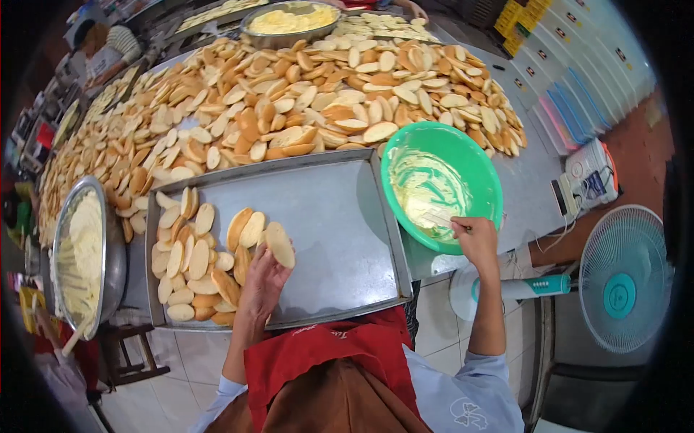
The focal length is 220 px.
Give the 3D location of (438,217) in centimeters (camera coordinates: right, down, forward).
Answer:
(18.7, 1.2, 40.2)

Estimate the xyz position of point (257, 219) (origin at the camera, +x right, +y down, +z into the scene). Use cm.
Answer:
(-18.8, 1.9, 47.8)

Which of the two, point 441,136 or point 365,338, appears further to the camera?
point 441,136

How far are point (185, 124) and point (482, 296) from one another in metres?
0.889

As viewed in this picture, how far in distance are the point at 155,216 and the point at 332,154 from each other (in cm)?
51.2

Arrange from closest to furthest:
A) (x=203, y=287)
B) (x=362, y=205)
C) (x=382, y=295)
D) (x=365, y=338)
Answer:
(x=365, y=338)
(x=203, y=287)
(x=382, y=295)
(x=362, y=205)

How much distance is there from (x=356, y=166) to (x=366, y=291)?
307 millimetres

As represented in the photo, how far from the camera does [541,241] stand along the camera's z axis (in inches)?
32.29

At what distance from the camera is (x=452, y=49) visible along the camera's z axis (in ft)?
1.865

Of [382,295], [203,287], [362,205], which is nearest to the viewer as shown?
[203,287]

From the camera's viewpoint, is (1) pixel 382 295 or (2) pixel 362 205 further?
(2) pixel 362 205

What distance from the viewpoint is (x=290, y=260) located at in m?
0.368

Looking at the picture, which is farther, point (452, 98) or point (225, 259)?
point (452, 98)

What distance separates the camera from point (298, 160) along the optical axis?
49.8 centimetres

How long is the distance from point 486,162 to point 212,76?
0.889 meters

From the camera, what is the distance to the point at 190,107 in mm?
531

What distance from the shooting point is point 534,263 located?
1.115 metres

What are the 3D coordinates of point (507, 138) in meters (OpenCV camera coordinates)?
(0.578, -0.251, 0.582)

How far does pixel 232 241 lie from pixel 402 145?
1.451 ft

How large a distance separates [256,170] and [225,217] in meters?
0.136

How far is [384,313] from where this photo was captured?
18.14 inches

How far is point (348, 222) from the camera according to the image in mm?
508

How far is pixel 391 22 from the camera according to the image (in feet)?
2.630
